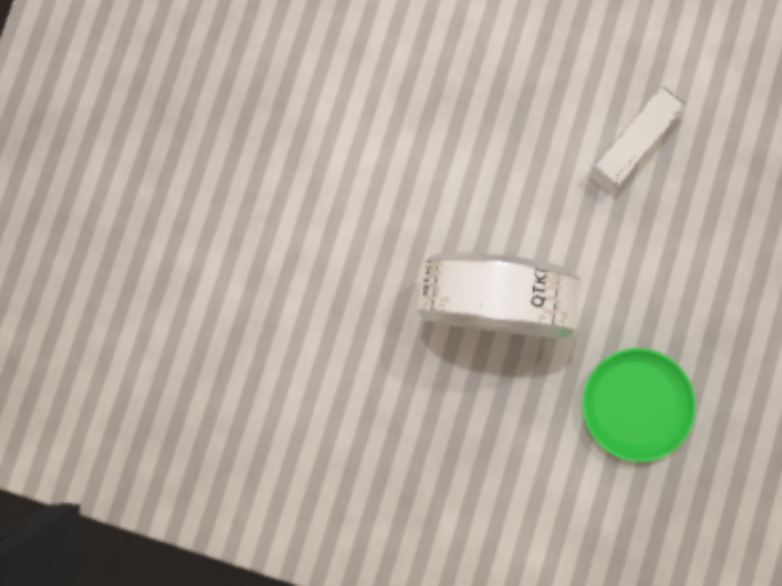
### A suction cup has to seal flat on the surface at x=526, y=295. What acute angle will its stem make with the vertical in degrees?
15

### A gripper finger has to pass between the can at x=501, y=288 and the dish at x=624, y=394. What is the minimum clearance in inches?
1.2

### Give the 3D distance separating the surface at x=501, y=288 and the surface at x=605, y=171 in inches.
4.5

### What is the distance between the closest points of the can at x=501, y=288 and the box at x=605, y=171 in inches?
2.4

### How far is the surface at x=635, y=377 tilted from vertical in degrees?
90

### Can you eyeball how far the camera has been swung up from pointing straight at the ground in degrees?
8

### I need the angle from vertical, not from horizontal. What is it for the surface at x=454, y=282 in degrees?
55

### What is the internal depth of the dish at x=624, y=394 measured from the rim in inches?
0.4

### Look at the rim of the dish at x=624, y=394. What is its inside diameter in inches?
2.4

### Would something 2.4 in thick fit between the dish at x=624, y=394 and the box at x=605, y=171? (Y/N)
Y

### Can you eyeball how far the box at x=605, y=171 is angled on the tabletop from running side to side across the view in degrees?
49

